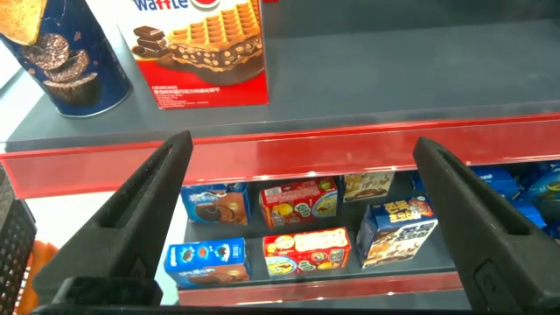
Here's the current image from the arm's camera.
Relative to the camera, the blue can near column 66, row 61 is deeper than the point at column 144, row 213 by 120 mm.
The red wafer box near column 197, row 48 lies at roughly 198 mm from the camera.
The distance from the point at column 144, row 213 to the red wafer box near column 197, row 48 is 150 mm.
Between the point at column 333, row 200 and the point at column 492, row 226, the one lying at greater depth is the point at column 333, row 200.
The Euclidean distance from the blue can near column 66, row 61 to the point at column 177, row 170 measures 168 mm.
Measured from the camera, the point at column 256, row 271 sits behind the point at column 482, row 73 by 301 mm.
